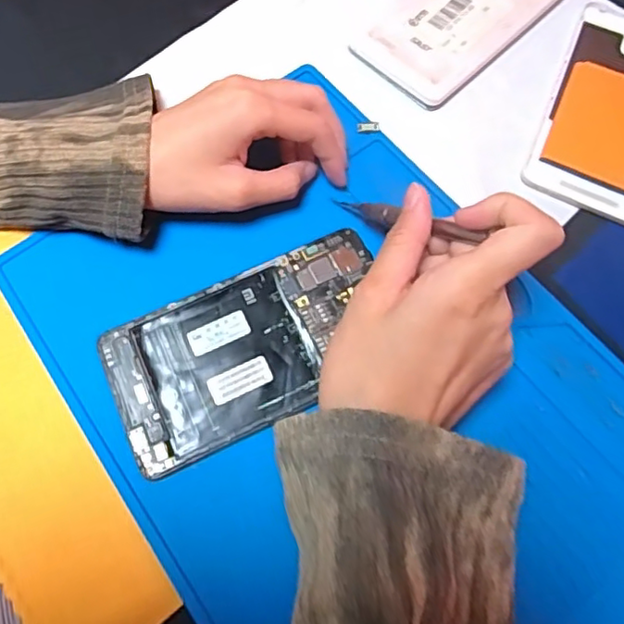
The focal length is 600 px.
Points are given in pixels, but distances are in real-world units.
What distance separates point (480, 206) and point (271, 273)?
0.356 ft

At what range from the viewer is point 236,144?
11.23 inches

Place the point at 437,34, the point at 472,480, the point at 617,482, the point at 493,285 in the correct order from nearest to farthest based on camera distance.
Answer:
the point at 493,285, the point at 472,480, the point at 617,482, the point at 437,34

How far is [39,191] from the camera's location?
0.927ft

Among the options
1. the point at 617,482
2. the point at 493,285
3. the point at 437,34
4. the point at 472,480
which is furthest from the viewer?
the point at 437,34

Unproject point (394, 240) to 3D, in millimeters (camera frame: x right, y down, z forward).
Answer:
(36, -34, 277)

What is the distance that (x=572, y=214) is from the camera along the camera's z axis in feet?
1.173

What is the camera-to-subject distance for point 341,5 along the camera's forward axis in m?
0.383

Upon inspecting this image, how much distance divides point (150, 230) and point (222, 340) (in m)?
0.070

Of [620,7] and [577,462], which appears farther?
[620,7]

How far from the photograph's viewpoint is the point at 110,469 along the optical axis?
289 mm

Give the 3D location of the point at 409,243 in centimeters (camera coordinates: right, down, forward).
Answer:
(4.2, -3.2, 27.7)

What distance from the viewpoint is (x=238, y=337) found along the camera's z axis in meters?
0.309

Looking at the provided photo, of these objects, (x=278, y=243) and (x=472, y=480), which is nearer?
(x=472, y=480)

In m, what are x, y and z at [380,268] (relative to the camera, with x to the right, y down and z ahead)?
(0.029, -0.020, 0.272)

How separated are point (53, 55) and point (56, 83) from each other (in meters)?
0.026

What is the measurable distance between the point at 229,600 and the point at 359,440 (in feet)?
0.309

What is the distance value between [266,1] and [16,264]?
238mm

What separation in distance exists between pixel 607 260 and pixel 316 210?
0.505 feet

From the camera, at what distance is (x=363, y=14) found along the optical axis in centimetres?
37.5

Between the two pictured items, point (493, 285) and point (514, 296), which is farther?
point (514, 296)

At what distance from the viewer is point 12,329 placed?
299 millimetres

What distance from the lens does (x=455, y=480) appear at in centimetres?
27.3
